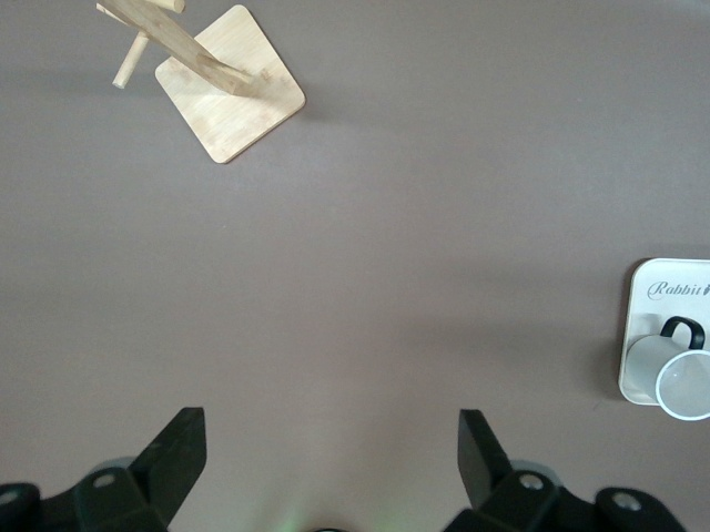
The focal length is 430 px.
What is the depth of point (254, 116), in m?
0.608
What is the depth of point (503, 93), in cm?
59.3
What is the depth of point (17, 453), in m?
0.714
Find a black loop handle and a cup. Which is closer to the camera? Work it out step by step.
Black loop handle: at (693, 326), depth: about 55.9 cm
Cup: at (671, 387), depth: about 62.9 cm
Comparison: 55.9 < 62.9
Closer to the camera: black loop handle
